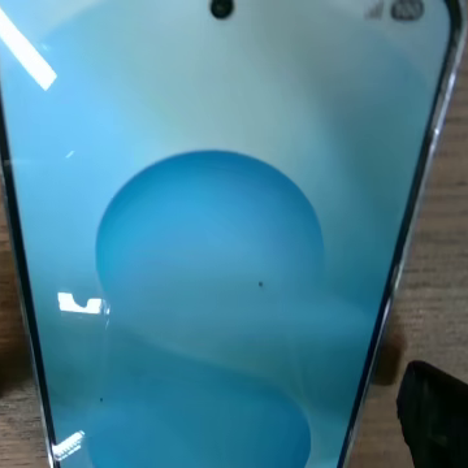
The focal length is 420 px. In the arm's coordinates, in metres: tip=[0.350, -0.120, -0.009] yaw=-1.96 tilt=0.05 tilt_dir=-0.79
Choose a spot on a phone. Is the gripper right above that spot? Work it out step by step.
Phone: at (217, 125)
Going straight down, the gripper lands at: (193, 384)
Gap right in the picture ~ 0.004 m
Gap up in the picture ~ 0.058 m
Picture right, in the arm's axes = (cos(yaw), sin(yaw)) = (cos(-1.96), sin(-1.96)) = (-0.379, -0.925)
Picture up, in the arm's axes = (-sin(yaw), cos(yaw)) = (0.925, -0.379)
Move = gap right * picture right + gap up * picture up = 0.004 * (-0.379, -0.925) + 0.058 * (0.925, -0.379) = (0.052, -0.026) m
Target = tip + move = (0.350, -0.120) + (0.052, -0.026) = (0.402, -0.146) m
Distance to move = sqrt(0.052**2 + (-0.026)**2) = 0.058 m
Lined up (within 0.02 m)? 0.058 >= 0.02, so no
